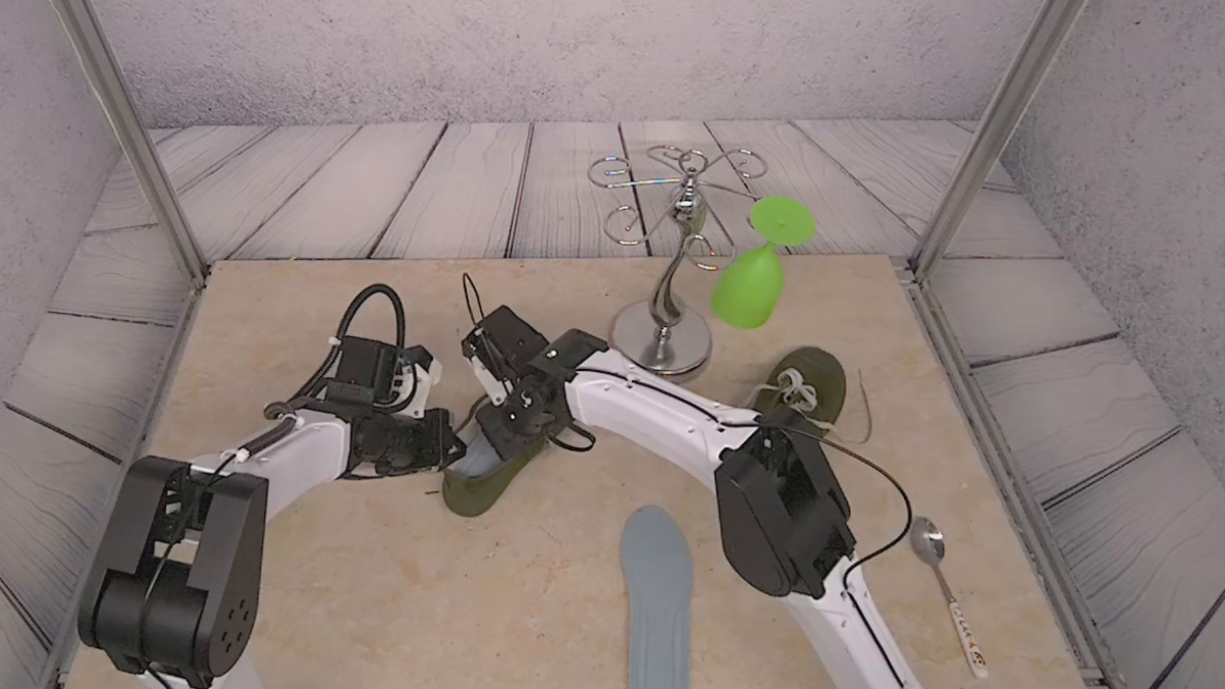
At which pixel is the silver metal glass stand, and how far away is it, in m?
(675, 193), 0.924 m
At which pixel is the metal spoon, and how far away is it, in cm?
(976, 663), 82.8 cm
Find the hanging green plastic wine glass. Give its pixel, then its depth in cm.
(747, 286), 96.6 cm
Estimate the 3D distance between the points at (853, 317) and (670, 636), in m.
0.59
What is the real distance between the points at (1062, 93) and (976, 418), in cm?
43.7
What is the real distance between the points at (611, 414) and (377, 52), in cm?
60.1
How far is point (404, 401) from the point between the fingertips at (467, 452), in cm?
13.6
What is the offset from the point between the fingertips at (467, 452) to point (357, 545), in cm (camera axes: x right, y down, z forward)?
-13.3, 11.2, -1.4
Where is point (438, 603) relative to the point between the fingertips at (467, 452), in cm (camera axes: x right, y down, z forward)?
-2.9, 16.4, -6.3
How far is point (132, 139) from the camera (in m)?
1.06
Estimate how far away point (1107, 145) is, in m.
0.89
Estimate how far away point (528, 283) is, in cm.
122.5
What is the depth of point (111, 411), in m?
1.03
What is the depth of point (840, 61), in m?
1.01
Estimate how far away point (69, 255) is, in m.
0.94
